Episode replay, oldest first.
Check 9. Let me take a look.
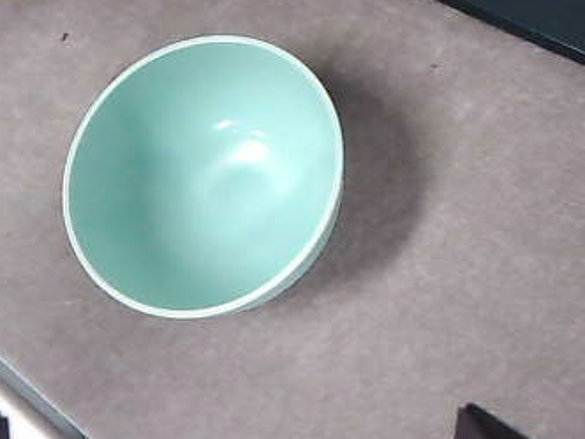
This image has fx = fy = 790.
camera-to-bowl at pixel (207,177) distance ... 36.9 cm.
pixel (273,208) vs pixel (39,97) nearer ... Pixel (273,208).
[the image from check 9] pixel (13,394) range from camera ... 37.3 cm.
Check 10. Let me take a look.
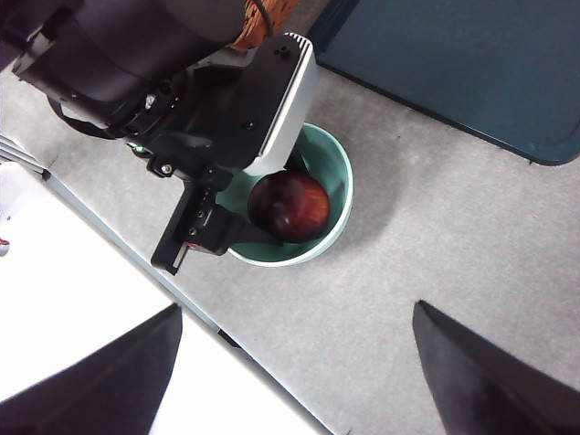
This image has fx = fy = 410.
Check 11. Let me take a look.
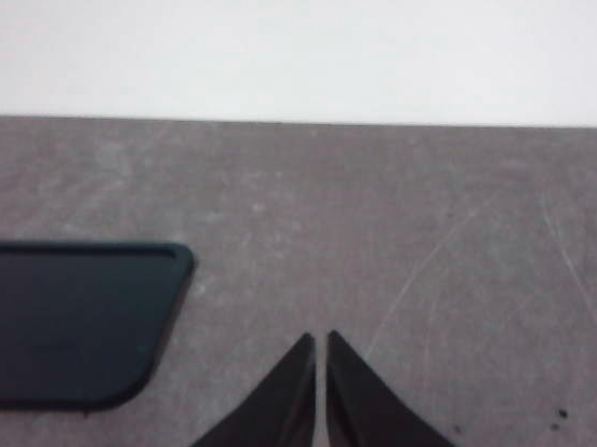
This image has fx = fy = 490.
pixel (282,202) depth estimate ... 48.6 cm.
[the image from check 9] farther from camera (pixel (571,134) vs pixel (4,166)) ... Pixel (4,166).
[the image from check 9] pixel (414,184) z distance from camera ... 35.0 cm.
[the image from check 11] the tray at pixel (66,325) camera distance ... 31.9 cm.
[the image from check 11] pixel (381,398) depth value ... 8.6 cm.
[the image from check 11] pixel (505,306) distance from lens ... 34.3 cm.
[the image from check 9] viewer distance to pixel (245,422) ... 33.7 cm.
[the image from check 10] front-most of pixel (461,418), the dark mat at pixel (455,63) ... Pixel (461,418).
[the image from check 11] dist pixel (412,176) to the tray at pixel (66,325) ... 37.8 cm.
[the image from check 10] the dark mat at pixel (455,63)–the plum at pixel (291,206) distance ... 19.3 cm.
